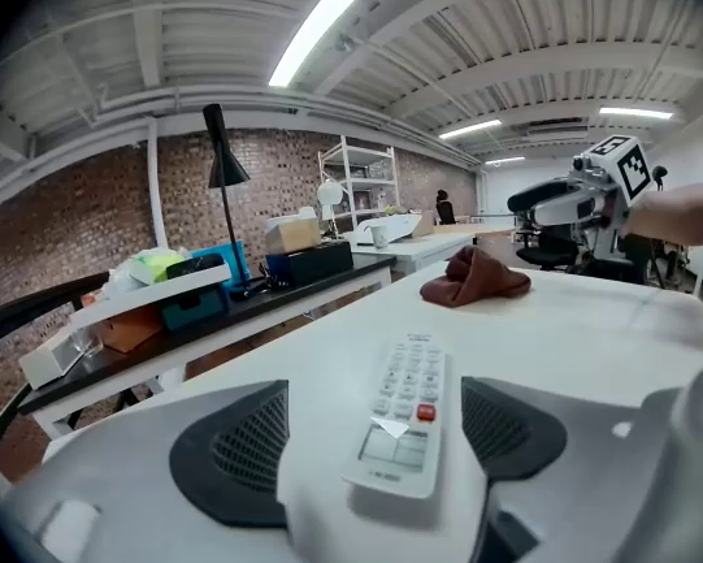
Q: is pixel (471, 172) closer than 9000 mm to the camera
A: yes
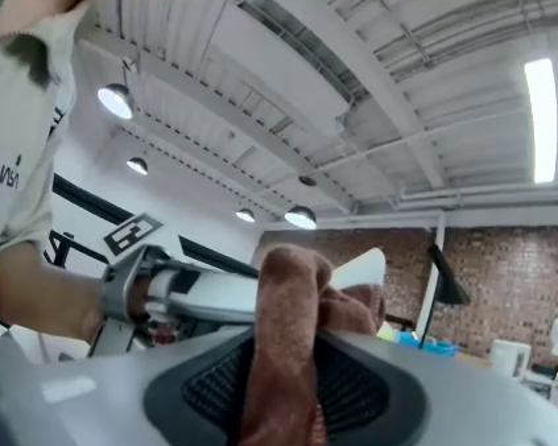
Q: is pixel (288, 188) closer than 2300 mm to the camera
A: no
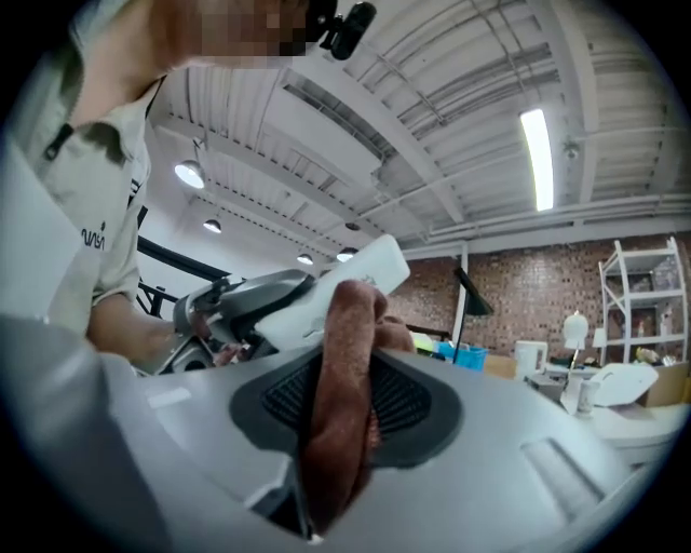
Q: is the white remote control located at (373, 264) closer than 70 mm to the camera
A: no
